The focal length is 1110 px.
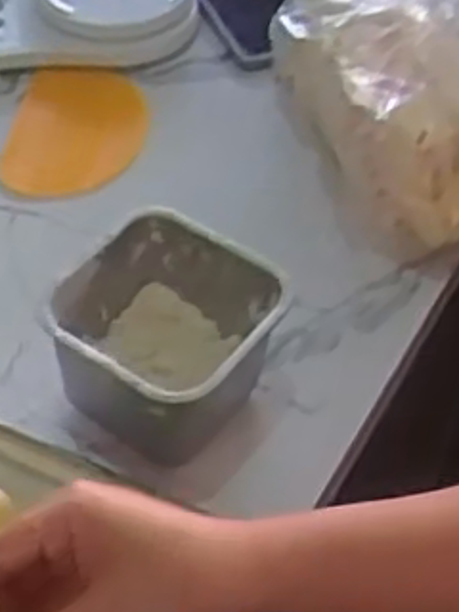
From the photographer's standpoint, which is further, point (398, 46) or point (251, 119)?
point (251, 119)

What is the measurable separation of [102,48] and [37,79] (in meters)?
0.056

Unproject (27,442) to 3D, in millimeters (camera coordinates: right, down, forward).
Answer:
(-119, 80, 640)

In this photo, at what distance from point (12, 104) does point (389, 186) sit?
0.309 metres

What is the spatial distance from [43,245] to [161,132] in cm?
13.9

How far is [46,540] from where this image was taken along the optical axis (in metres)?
0.423

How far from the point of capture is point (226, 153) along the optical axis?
819 millimetres

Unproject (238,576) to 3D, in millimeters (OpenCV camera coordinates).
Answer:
(3, 107, 434)

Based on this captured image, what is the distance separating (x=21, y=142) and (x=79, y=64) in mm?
90

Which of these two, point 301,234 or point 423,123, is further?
point 301,234

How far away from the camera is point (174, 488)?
0.640 m

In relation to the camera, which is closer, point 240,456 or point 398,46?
point 240,456

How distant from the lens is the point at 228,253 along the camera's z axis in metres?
0.647

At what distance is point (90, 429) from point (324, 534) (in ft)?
0.818

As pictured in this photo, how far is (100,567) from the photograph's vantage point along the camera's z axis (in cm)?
42.1

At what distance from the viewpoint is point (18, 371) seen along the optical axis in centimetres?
66.7

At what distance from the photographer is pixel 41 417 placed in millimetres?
666

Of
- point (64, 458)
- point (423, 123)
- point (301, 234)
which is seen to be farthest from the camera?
point (301, 234)

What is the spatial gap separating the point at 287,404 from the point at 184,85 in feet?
1.001

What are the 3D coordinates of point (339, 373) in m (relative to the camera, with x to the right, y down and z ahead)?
(0.068, 0.043, 0.699)

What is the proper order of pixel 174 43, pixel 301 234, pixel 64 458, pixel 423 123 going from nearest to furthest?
pixel 64 458, pixel 423 123, pixel 301 234, pixel 174 43

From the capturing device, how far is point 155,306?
689 millimetres

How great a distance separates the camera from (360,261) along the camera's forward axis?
2.515ft
